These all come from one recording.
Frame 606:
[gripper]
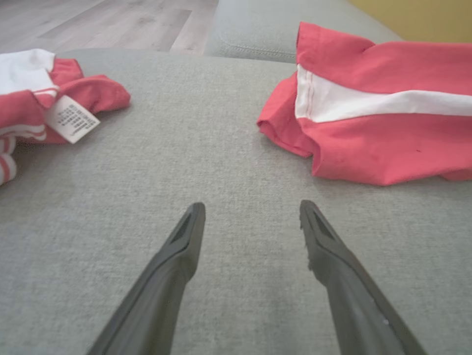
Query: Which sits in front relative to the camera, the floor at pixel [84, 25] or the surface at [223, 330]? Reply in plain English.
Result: It looks like the surface at [223, 330] is nearer.
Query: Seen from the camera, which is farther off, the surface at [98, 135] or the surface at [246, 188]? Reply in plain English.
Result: It's the surface at [98, 135].
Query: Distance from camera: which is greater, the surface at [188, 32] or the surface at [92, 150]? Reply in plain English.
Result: I'd go with the surface at [188, 32].
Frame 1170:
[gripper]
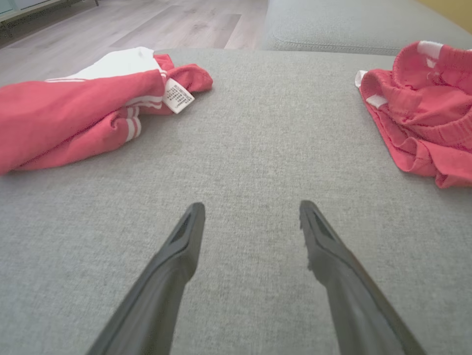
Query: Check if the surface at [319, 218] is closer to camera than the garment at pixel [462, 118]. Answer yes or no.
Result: Yes
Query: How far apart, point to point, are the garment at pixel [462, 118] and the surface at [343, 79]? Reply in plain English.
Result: Somewhere around 147 mm.
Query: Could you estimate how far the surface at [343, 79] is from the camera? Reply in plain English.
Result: 278 mm from the camera.
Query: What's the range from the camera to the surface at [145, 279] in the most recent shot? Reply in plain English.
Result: The camera is 69 mm from the surface at [145, 279] in the most recent shot.
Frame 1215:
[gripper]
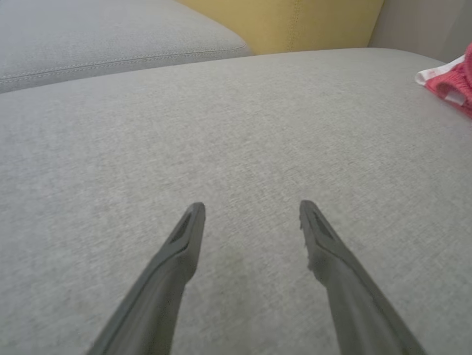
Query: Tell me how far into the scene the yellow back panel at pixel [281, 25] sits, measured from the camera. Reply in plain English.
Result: It's 525 mm away.
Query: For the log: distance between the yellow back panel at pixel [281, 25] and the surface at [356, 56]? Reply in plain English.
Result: roughly 219 mm
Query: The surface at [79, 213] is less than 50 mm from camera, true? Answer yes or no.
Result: No
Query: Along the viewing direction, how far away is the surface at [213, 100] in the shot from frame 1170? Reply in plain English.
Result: Close to 257 mm.
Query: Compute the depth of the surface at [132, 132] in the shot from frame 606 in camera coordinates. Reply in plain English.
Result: I'd estimate 196 mm.
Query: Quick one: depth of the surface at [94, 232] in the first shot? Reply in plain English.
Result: Maybe 137 mm.
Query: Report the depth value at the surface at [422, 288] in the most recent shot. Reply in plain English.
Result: About 106 mm from the camera.
